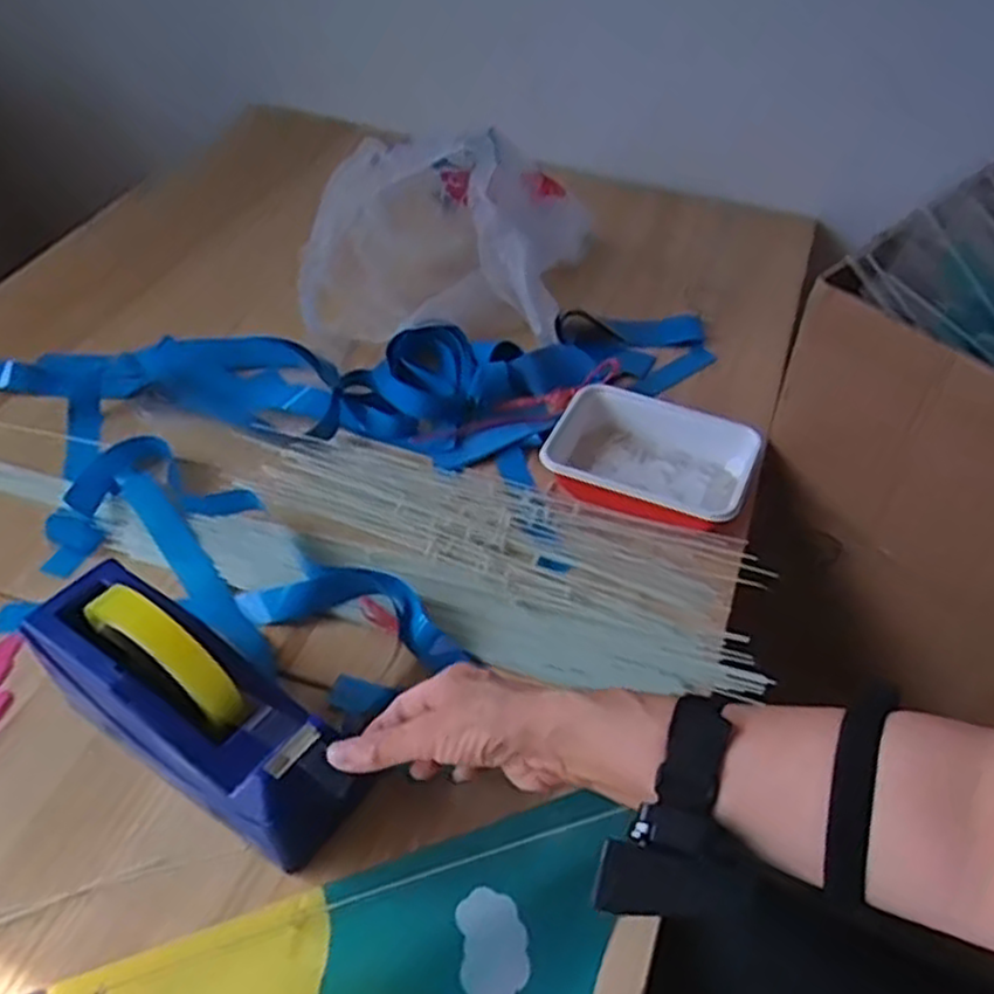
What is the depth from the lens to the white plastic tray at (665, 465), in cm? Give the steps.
Edges: (548, 434), (749, 492)
Real span parallel to the image plane ≈ 17.9 cm
Span in pixels = sqrt((749 - 548)^2 + (492 - 434)^2) = 209 px
Focal length ≈ 850 px
Depth = focal length * real span / span in pixels = 850 * 17.9 / 209 = 72.8 cm
